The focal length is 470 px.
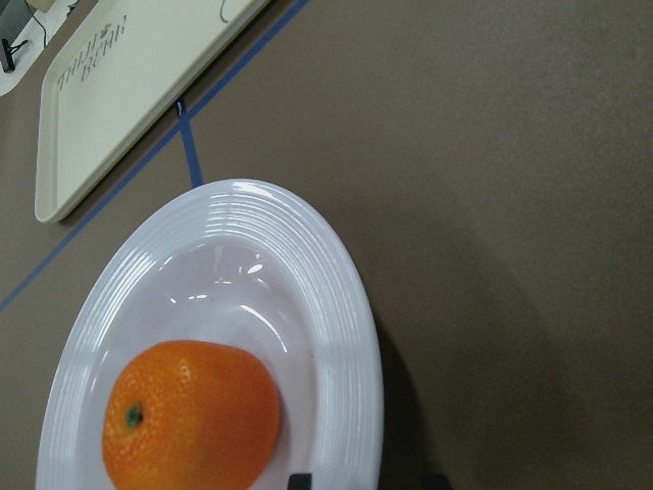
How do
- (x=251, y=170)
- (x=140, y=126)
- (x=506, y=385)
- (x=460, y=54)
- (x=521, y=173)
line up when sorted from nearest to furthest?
(x=506, y=385), (x=521, y=173), (x=460, y=54), (x=251, y=170), (x=140, y=126)

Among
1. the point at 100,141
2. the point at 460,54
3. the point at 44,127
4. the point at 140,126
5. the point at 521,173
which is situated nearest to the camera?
the point at 521,173

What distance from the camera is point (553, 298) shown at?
0.548 feet

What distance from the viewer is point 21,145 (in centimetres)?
57.6

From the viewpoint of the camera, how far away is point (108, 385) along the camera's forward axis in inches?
10.14

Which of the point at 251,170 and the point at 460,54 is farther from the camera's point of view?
the point at 251,170

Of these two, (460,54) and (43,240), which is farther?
(43,240)

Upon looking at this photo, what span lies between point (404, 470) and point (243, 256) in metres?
0.115

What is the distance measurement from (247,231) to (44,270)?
11.97 inches

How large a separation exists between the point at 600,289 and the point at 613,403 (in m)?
0.037

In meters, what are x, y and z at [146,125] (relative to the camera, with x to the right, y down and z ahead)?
(-0.145, -0.095, 0.376)

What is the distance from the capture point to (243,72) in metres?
0.332

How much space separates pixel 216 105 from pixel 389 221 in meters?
0.184

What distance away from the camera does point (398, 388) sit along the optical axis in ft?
0.625

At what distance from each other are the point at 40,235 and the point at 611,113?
1.564ft

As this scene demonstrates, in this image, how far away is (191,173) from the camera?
33.2 cm

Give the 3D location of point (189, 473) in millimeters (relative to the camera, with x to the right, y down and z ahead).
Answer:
(-49, 81, 167)

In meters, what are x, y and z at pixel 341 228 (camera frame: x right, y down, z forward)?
(0.007, -0.008, 0.235)

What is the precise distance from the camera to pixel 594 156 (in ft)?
0.571

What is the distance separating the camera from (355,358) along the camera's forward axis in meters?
0.157

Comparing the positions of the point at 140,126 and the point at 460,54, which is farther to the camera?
the point at 140,126

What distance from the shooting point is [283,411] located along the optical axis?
0.206 metres
